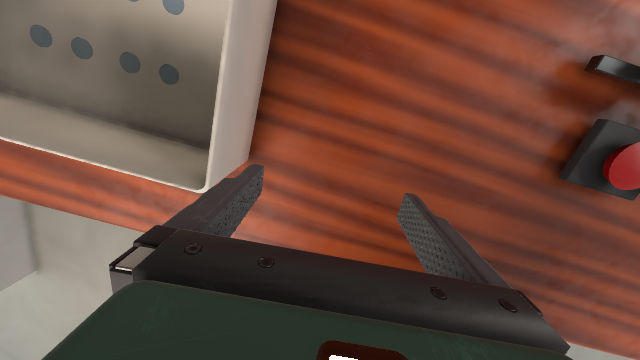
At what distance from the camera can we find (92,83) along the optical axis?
13.14 inches

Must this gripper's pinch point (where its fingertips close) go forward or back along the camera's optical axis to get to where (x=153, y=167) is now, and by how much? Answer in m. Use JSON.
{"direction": "forward", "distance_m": 0.076}

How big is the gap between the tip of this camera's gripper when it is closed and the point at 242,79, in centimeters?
16.5

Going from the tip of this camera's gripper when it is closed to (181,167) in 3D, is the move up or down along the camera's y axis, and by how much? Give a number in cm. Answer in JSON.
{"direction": "up", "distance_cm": 2.5}

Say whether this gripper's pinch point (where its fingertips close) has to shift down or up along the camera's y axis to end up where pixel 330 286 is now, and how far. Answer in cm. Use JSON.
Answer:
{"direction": "down", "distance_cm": 1.8}

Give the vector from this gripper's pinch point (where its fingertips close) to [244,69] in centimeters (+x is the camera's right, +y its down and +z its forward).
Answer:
(-9.0, -12.8, 6.4)

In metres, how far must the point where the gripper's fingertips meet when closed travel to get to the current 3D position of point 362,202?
0.210

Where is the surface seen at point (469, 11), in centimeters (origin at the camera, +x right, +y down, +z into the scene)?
(18.7, -21.0, 29.1)

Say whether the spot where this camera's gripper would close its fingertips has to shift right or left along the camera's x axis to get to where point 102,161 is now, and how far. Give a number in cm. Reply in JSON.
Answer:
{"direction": "left", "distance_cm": 23.6}

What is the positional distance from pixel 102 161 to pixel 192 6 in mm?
219

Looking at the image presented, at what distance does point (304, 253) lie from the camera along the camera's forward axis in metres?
0.073

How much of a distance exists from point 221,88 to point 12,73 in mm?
378

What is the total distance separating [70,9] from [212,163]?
12.04 inches

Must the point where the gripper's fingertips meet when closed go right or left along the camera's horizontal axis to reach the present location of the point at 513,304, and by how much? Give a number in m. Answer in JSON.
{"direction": "right", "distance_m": 0.047}

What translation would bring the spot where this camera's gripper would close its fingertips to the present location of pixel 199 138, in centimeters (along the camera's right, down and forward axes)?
(-19.3, -7.3, 16.9)

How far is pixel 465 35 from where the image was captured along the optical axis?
300mm

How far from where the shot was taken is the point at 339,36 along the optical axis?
1.004ft

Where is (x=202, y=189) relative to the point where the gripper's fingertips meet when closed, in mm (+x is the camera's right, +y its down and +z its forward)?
(-133, 0, 60)

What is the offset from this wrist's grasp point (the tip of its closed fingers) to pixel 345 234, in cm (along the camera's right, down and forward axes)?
(3.5, 8.4, 22.1)

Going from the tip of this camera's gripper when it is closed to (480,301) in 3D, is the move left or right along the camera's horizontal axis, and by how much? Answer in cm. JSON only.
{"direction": "right", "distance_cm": 3.7}
